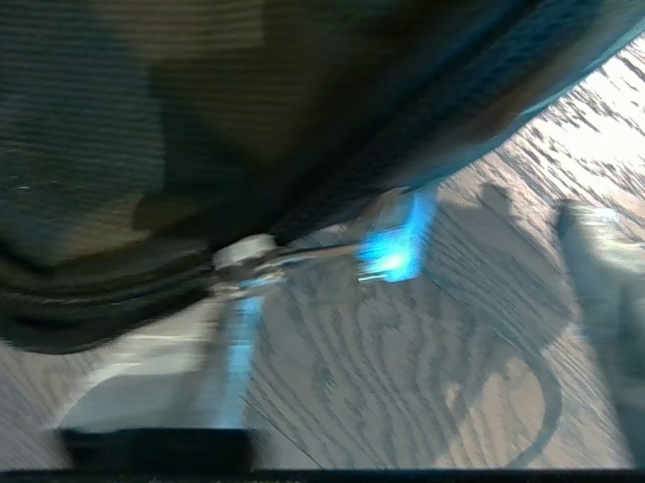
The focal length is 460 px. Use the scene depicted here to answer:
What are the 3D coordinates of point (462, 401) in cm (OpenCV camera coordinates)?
(6.9, 7.9, 21.8)

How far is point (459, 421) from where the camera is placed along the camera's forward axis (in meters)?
0.22

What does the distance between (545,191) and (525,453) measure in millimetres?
129

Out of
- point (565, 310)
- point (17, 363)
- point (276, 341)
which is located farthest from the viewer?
point (17, 363)

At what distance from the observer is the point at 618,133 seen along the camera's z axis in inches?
6.92

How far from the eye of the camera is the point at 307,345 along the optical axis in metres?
0.24

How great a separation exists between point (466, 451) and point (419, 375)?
0.05 metres

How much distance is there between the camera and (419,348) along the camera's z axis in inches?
8.61

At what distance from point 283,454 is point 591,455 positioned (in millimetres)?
160

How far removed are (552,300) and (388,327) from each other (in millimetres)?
77

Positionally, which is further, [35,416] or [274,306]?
[35,416]

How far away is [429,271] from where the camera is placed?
20.9 centimetres

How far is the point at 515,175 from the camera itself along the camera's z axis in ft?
0.63

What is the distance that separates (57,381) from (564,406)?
291mm

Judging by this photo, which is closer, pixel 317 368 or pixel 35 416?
pixel 317 368

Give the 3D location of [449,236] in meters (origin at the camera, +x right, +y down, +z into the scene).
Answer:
(0.058, -0.002, 0.205)

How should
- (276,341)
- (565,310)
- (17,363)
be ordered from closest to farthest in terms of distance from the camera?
(565,310) < (276,341) < (17,363)

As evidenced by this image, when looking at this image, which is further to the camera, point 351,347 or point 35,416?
point 35,416

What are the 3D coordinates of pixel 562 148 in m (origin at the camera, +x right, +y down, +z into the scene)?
(0.102, -0.040, 0.184)

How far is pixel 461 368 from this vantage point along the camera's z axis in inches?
8.44

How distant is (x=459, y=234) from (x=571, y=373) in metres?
0.08

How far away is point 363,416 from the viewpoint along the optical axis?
0.779ft

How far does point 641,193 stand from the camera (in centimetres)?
17.6
